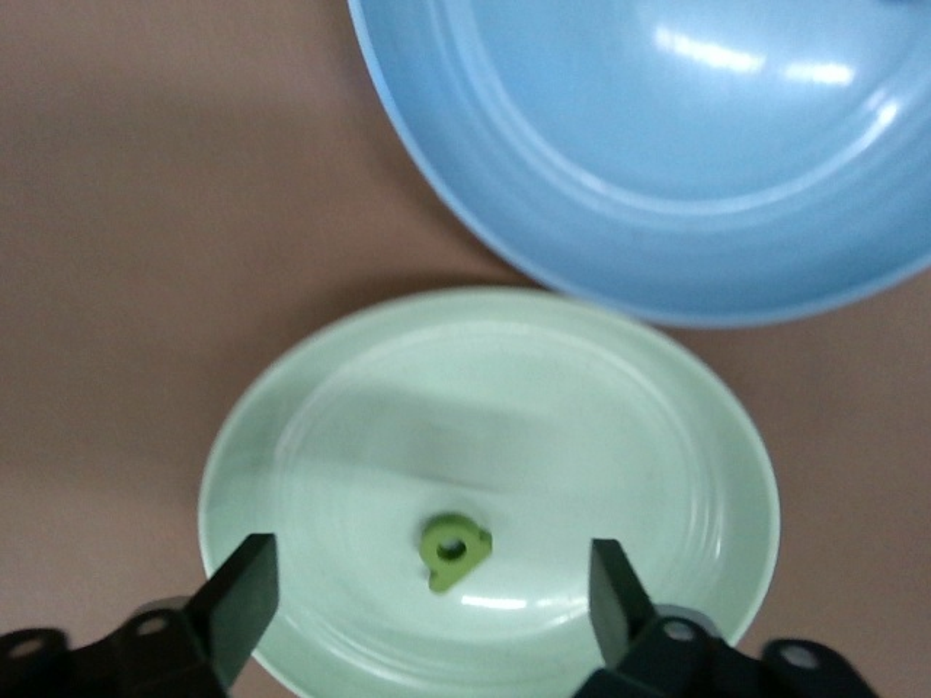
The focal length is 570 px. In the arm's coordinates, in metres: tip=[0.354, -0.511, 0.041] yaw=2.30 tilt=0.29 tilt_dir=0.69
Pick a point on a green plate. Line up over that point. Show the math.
Green plate: at (534, 418)
Spot straight below the gripper: (442, 483)
Gap right in the image ≈ 0.033 m
Gap up in the image ≈ 0.026 m
Image right, in the arm's axes = (cos(yaw), sin(yaw)) = (cos(2.30), sin(2.30)) = (-0.666, 0.746)
Image up, in the arm's axes = (-sin(yaw), cos(yaw)) = (-0.746, -0.666)
Move = gap right × image right + gap up × image up = 0.033 × (-0.666, 0.746) + 0.026 × (-0.746, -0.666) = (-0.041, 0.007) m
Target = tip + move = (0.354, -0.511) + (-0.041, 0.007) = (0.313, -0.504) m
Length of the move = √((-0.041)² + 0.007²) = 0.042 m
Lined up before the move (within 0.02 m)? 0.042 ≥ 0.02, so no
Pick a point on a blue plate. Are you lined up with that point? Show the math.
Blue plate: at (687, 163)
Spot straight below the gripper: (442, 483)
Gap right in the image ≈ 0.074 m
Gap up in the image ≈ 0.108 m
Image right, in the arm's axes = (cos(yaw), sin(yaw)) = (cos(2.30), sin(2.30)) = (-0.666, 0.746)
Image up, in the arm's axes = (-sin(yaw), cos(yaw)) = (-0.746, -0.666)
Move = gap right × image right + gap up × image up = 0.074 × (-0.666, 0.746) + 0.108 × (-0.746, -0.666) = (-0.130, -0.017) m
Target = tip + move = (0.354, -0.511) + (-0.130, -0.017) = (0.224, -0.528) m
Length of the move = √((-0.130)² + (-0.017)²) = 0.131 m
Lined up (within 0.02 m)? 0.131 ≥ 0.02, so no
